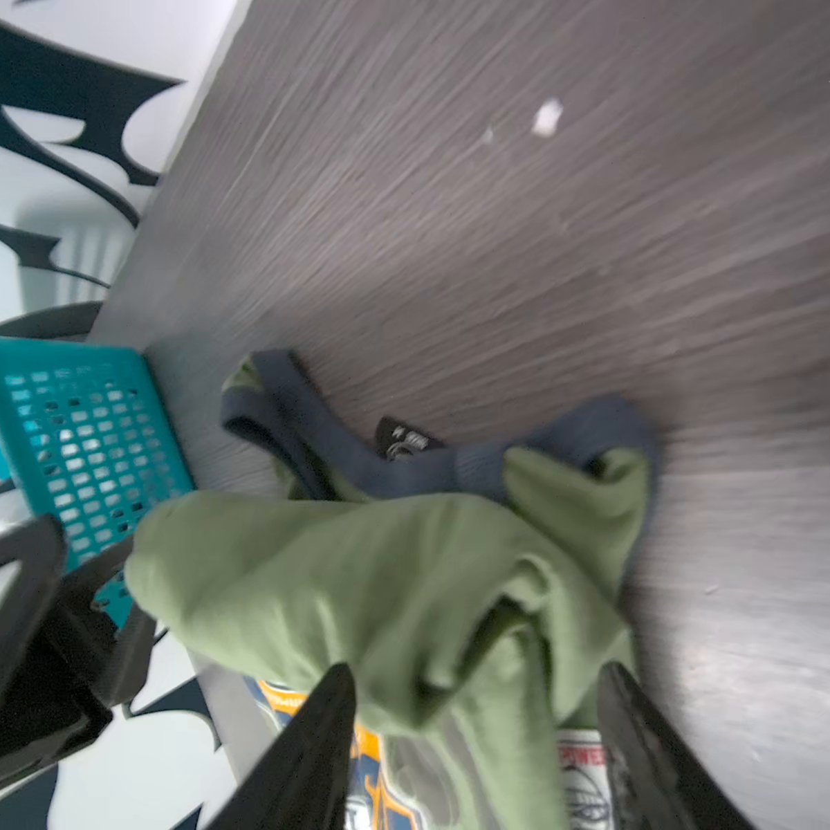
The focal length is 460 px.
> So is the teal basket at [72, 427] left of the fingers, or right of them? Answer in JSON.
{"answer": "left"}
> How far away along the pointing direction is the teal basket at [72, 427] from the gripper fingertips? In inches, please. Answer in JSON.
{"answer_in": 9.6}
